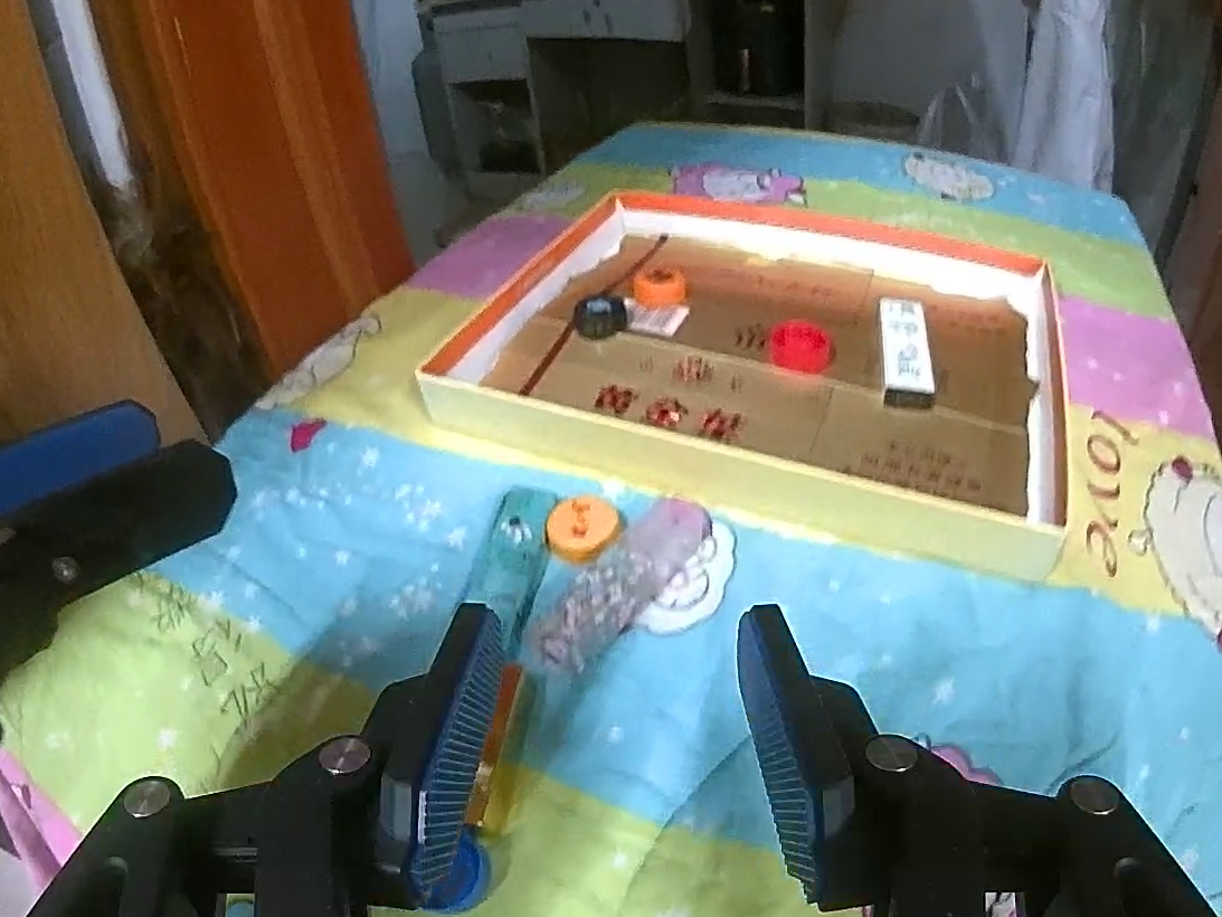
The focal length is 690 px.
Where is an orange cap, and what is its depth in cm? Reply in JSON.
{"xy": [584, 522], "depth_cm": 27.9}
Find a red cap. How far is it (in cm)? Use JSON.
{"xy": [795, 346], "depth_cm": 34.2}
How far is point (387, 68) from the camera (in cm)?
253.8
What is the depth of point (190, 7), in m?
0.267
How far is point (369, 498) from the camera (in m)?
0.313
